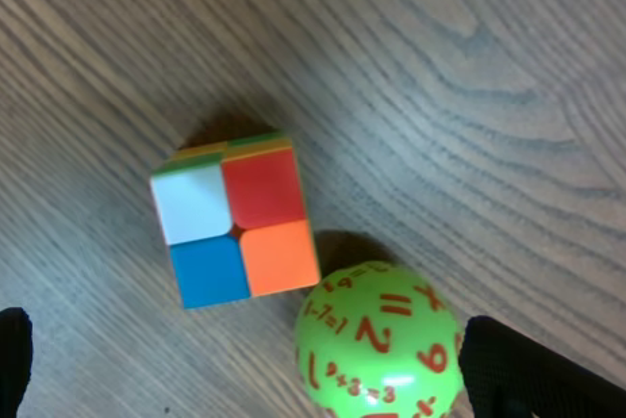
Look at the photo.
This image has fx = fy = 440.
how much to nudge the hand left or right for the cube at (231, 218)
Answer in cm. Reply in plain English. For the cube at (231, 218): 0.6 cm to the left.
If the hand keeps moving straight where it points, how far until the fingertips are level with the cube at (231, 218)? Answer in cm. Reply in plain English. About 5.6 cm, forward only.
